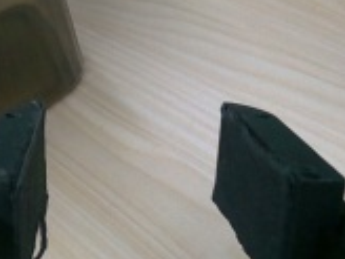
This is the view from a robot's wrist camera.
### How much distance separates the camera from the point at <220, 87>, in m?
I'd estimate 0.305 m.

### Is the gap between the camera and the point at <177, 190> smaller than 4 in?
no

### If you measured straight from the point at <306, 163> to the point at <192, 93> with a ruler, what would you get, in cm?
I'd say 22.9 cm.

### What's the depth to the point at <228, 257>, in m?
Maybe 0.248 m.

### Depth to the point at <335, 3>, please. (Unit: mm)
Close to 332 mm.

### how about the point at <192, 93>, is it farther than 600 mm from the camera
no

